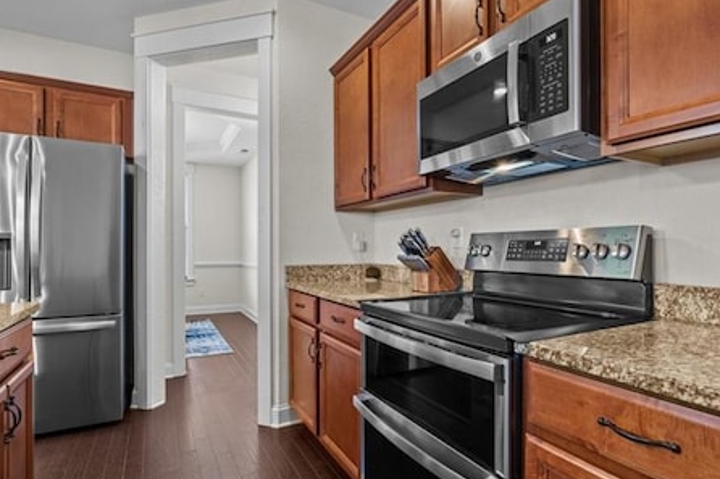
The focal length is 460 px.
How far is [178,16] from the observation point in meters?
3.10

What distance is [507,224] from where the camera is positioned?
2003 mm

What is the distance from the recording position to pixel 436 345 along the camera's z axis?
1330mm

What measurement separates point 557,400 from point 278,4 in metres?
2.83

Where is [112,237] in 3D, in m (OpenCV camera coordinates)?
(-1.57, -0.01, 2.95)

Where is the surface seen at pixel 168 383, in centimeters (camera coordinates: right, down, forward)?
(-153, 116, 371)

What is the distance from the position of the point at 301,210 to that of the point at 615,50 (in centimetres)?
207

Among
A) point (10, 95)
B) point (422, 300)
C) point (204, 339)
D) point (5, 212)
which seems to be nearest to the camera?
point (422, 300)

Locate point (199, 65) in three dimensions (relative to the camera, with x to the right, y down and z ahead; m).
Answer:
(-1.37, -1.49, 3.94)

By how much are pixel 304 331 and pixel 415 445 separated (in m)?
1.31

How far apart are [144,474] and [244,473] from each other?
1.59 feet

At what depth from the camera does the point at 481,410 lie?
1174 millimetres

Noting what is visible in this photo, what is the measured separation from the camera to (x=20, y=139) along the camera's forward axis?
2739mm

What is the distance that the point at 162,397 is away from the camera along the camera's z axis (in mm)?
3247

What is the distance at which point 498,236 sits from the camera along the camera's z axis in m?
1.92

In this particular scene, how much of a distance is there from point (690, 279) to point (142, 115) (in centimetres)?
324

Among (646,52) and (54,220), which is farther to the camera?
(54,220)

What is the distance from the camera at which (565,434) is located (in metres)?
0.97

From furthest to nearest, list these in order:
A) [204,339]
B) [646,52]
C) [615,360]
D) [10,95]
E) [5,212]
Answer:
[204,339] > [10,95] > [5,212] > [646,52] > [615,360]

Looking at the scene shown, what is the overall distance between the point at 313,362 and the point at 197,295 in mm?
5450

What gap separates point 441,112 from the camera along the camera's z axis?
6.08 feet

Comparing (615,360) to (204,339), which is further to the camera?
(204,339)

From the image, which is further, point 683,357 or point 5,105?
point 5,105
